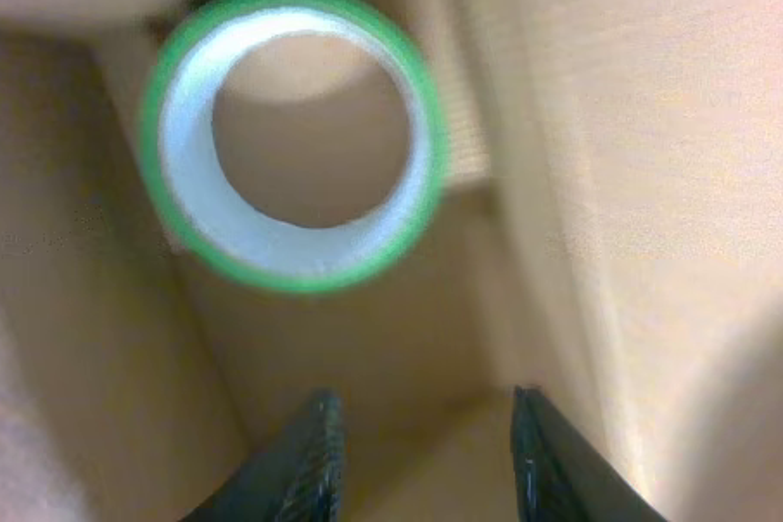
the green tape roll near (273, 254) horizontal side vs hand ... left
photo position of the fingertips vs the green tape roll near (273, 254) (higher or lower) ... lower
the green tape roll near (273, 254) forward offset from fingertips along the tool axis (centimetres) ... 10.2
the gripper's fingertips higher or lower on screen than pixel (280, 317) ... lower
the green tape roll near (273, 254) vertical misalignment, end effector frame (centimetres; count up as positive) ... -2.6
